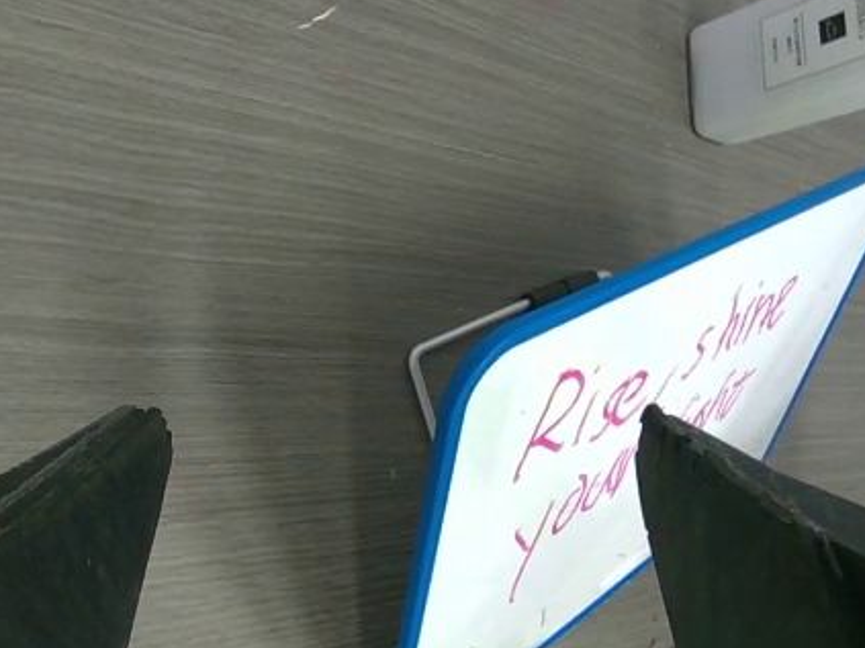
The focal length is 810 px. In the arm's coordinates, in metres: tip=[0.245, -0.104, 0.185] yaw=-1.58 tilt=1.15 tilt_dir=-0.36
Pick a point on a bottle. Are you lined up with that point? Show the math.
Bottle: pixel (847, 31)
Going straight down, the gripper lands at: (110, 442)
Offset right in the image ≈ 0.351 m
Offset up in the image ≈ 0.228 m
Image right, in the arm's axes = (cos(yaw), sin(yaw)) = (cos(-1.58), sin(-1.58)) = (-0.009, -1.000)
Image up, in the arm's axes = (-sin(yaw), cos(yaw)) = (1.000, -0.009)
Move = offset right × image right + offset up × image up = 0.351 × (-0.009, -1.000) + 0.228 × (1.000, -0.009) = (0.225, -0.353) m
Goal = tip + move = (0.245, -0.104) + (0.225, -0.353) = (0.470, -0.457) m
Length of the move = √(0.225² + (-0.353)²) = 0.419 m
Lined up (within 0.02 m)? 0.419 ≥ 0.02, so no
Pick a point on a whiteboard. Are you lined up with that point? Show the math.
Whiteboard: pixel (622, 514)
Going straight down, the gripper lands at: (110, 442)
Offset right in the image ≈ 0.199 m
Offset up in the image ≈ -0.030 m
Image right, in the arm's axes = (cos(yaw), sin(yaw)) = (cos(-1.58), sin(-1.58)) = (-0.009, -1.000)
Image up, in the arm's axes = (-sin(yaw), cos(yaw)) = (1.000, -0.009)
Move = offset right × image right + offset up × image up = 0.199 × (-0.009, -1.000) + (-0.030) × (1.000, -0.009) = (-0.032, -0.199) m
Goal = tip + move = (0.245, -0.104) + (-0.032, -0.199) = (0.213, -0.303) m
Length of the move = √((-0.032)² + (-0.199)²) = 0.202 m
Lined up (within 0.02 m)? 0.202 ≥ 0.02, so no
